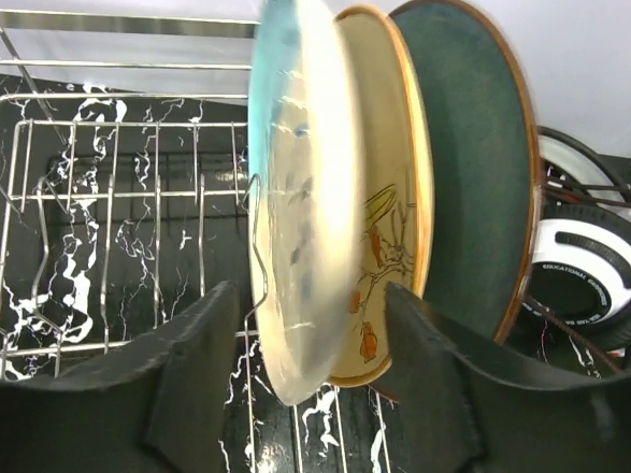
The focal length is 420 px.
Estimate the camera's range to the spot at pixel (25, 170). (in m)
Roughly 0.325m from the viewpoint.
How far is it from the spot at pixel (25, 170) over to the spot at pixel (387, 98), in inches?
About 11.6in.
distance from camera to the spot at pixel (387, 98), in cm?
18.0cm from the camera.
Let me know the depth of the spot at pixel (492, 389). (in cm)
That's 6.0cm.
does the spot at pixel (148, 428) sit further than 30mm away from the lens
Yes.
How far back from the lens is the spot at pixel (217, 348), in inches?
The camera is 4.6in from the spot at pixel (217, 348).
